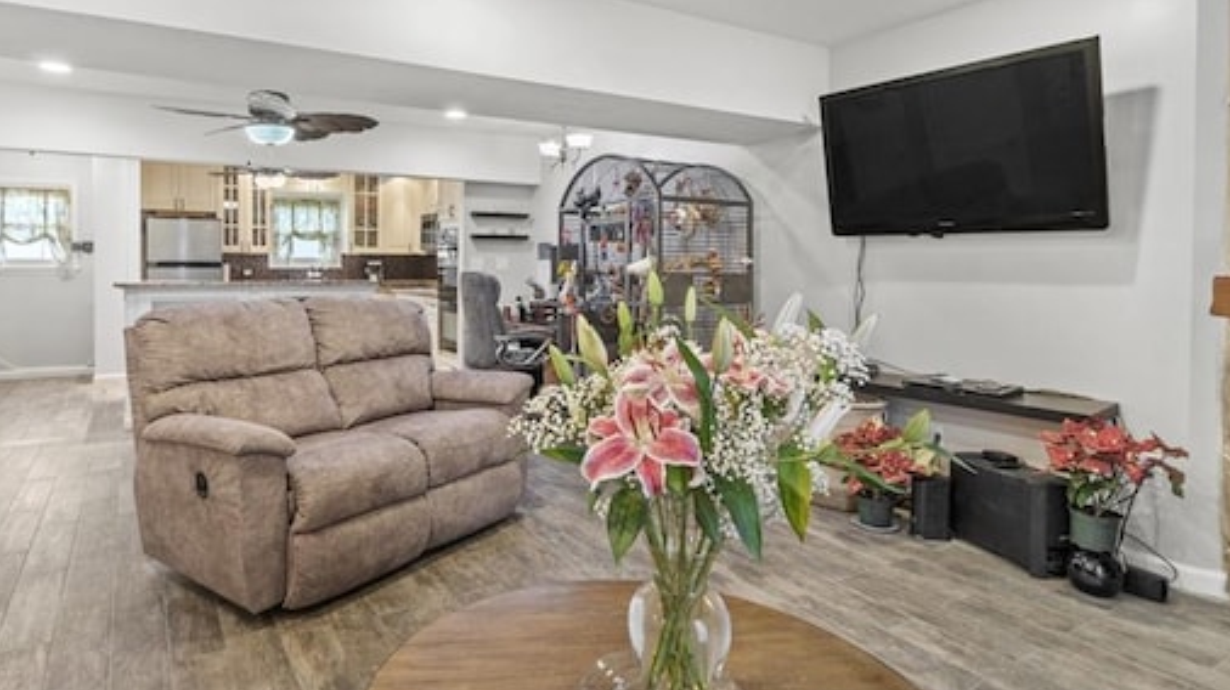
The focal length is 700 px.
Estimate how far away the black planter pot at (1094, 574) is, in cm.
270.5
